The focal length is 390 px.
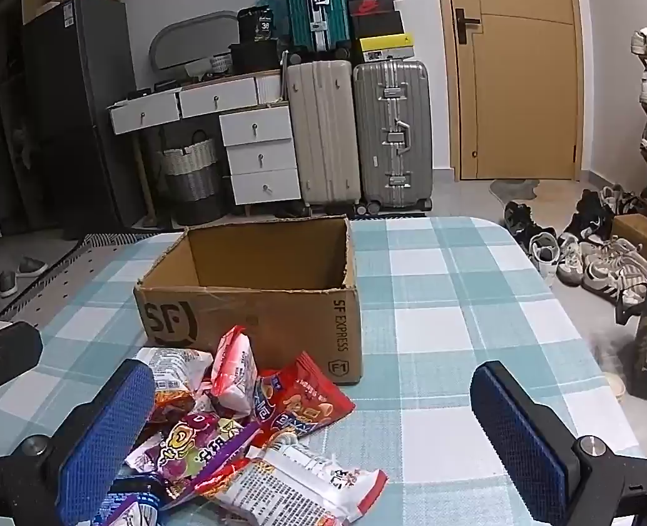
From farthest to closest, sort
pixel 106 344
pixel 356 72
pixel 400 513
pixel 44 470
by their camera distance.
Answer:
pixel 356 72 → pixel 106 344 → pixel 400 513 → pixel 44 470

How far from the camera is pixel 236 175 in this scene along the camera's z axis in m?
2.19

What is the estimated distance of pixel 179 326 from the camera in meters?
0.36

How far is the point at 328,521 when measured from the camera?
210 mm

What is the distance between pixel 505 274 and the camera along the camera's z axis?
0.52 meters

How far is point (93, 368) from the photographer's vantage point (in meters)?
0.41

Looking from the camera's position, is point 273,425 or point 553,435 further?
point 273,425

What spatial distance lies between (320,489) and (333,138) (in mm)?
1988

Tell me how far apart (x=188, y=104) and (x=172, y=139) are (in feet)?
1.55

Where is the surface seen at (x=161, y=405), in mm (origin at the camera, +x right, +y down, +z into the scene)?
(-128, 114, 271)

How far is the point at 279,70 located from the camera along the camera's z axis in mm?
1929

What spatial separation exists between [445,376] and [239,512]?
0.24 m

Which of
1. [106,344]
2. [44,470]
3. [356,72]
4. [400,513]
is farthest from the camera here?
[356,72]

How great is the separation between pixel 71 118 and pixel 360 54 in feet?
5.81

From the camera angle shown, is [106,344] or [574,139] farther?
[574,139]

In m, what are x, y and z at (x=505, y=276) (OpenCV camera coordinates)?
(0.268, 0.020, 0.521)

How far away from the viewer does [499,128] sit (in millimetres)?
2286

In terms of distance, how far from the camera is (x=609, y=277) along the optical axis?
1160mm

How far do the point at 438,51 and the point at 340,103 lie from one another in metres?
0.86

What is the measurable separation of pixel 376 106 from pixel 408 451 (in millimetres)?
1906

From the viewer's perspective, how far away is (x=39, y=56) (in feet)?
5.40

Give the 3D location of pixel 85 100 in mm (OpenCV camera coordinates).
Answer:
(-1394, -953, 1792)

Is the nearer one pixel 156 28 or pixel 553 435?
pixel 553 435
